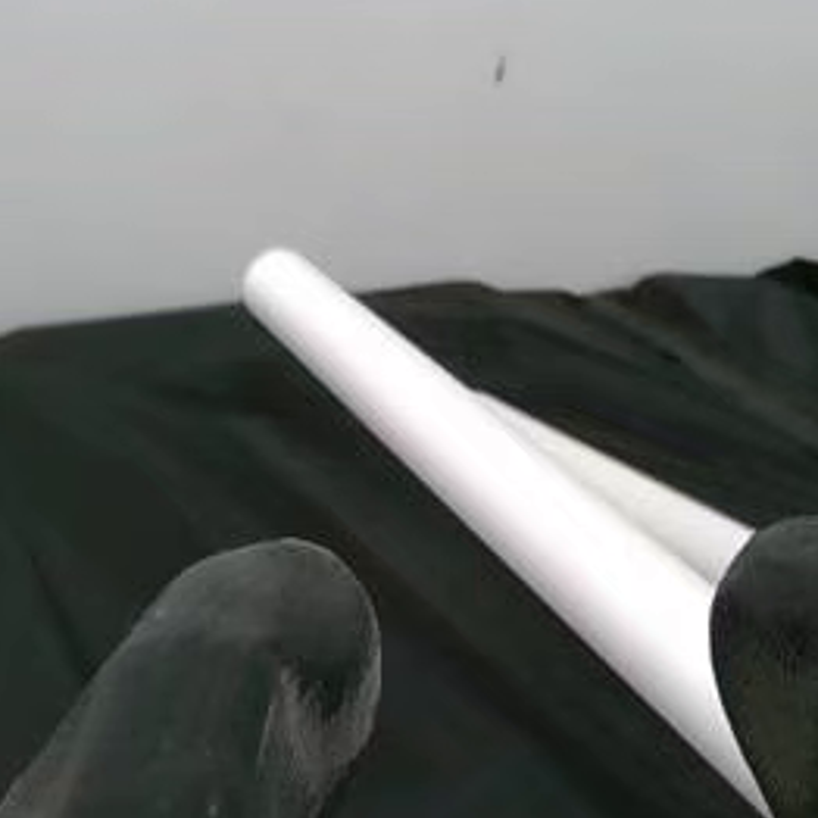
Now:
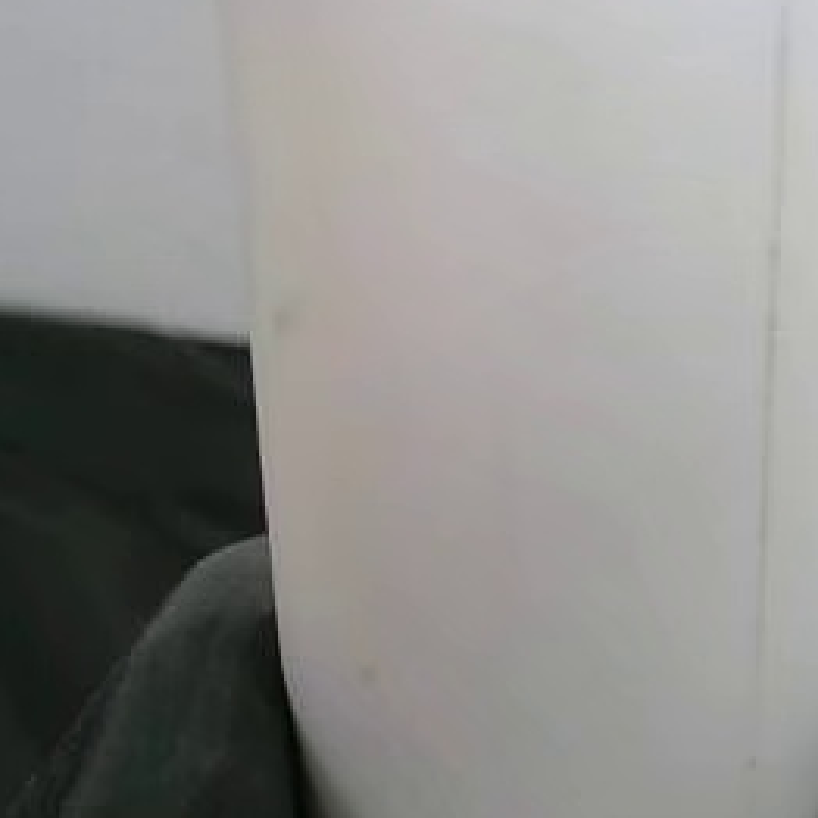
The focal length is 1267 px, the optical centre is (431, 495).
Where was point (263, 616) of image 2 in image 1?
on the gripper
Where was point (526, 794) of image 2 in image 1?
out of view
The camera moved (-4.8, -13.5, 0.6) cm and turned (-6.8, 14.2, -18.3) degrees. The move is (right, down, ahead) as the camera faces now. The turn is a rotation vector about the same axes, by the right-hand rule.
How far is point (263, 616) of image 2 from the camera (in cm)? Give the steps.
Same point in image 1: it moves with the camera, so can't triangulate
Depth by eye ≈ 7.5 cm
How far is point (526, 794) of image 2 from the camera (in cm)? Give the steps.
Same point in image 1: out of view, so can't triangulate
Depth by eye ≈ 6.4 cm
